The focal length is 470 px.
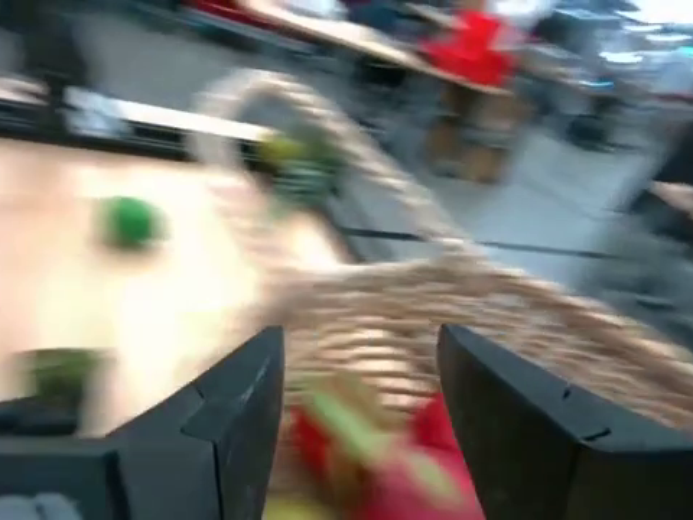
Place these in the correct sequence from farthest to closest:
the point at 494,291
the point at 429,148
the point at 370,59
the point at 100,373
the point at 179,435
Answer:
the point at 429,148, the point at 370,59, the point at 100,373, the point at 494,291, the point at 179,435

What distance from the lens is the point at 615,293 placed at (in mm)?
2553

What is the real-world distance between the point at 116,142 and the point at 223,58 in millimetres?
3535

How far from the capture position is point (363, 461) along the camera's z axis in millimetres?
266

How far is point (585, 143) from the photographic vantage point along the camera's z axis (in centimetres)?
452.7

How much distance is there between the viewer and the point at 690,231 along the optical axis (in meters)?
2.309

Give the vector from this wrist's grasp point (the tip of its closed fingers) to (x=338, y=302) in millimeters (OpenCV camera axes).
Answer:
(-8, 4, 144)

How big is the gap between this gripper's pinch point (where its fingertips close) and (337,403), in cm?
18.6

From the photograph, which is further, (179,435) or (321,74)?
(321,74)

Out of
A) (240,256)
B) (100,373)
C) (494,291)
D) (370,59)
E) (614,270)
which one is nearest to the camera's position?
(494,291)

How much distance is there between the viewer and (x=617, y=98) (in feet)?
14.253

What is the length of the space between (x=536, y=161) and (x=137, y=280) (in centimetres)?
463.4

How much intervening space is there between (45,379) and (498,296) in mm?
302

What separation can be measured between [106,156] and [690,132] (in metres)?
3.378

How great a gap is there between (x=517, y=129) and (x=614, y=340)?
357.8cm

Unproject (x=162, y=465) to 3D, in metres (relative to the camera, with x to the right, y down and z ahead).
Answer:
(-0.017, 0.019, 0.042)

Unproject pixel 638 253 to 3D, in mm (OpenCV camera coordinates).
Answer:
(1474, -32, 2450)

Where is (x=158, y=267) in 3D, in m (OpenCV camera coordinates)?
(-0.201, 0.009, 0.483)

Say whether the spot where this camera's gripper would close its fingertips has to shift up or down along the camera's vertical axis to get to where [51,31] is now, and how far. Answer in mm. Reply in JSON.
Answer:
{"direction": "up", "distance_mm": 280}

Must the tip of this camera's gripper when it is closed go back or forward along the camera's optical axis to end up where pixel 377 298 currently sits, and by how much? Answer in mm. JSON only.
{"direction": "forward", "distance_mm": 164}

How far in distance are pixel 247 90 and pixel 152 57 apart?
3.510m

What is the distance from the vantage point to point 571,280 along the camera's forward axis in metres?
2.957

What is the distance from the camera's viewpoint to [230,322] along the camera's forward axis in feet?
1.523

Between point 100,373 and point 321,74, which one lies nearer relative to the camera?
point 100,373

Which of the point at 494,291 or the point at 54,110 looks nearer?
the point at 494,291

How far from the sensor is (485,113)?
3.330 metres

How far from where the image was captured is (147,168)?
0.626 metres
